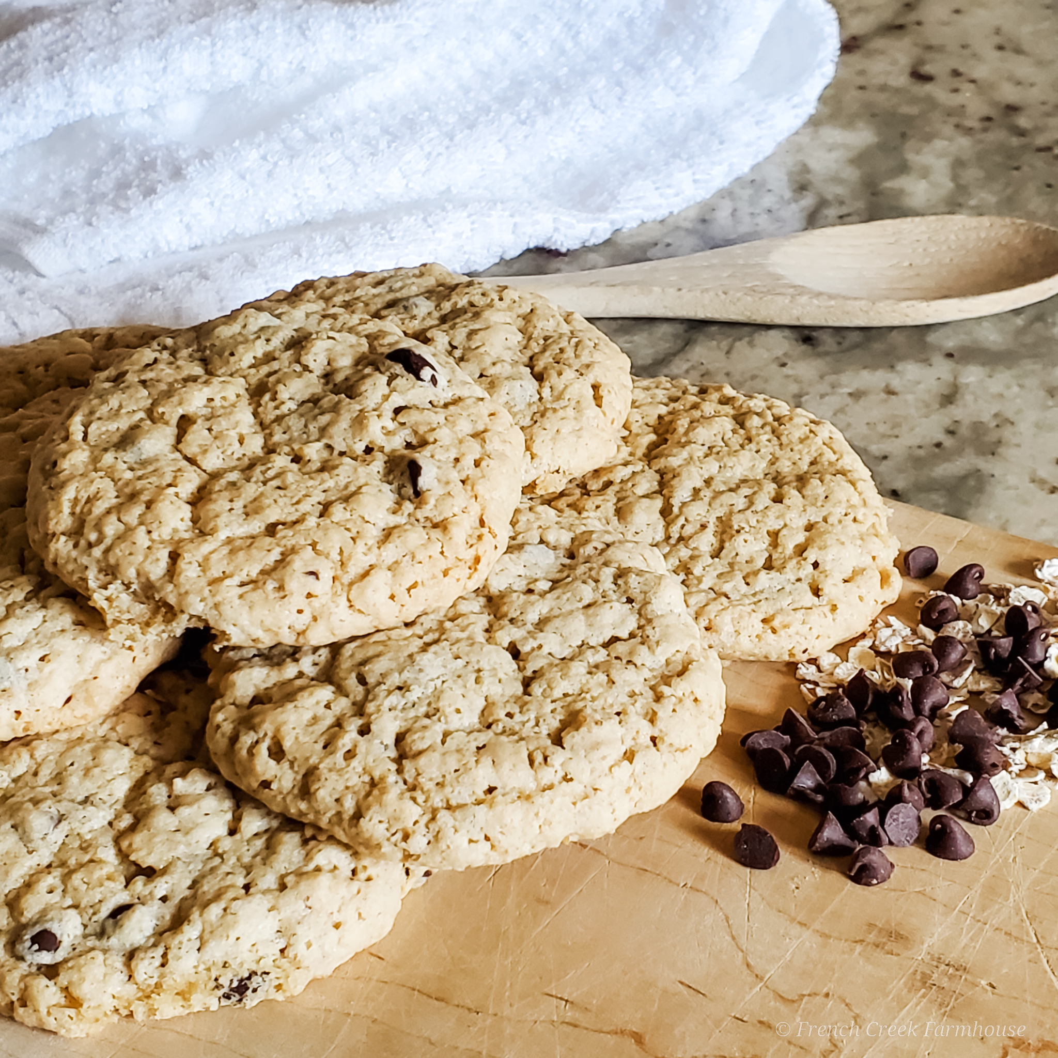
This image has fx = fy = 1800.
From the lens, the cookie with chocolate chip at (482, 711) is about 293 mm away.
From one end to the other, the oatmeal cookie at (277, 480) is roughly 83 mm.
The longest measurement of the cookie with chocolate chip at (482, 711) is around 83 mm.
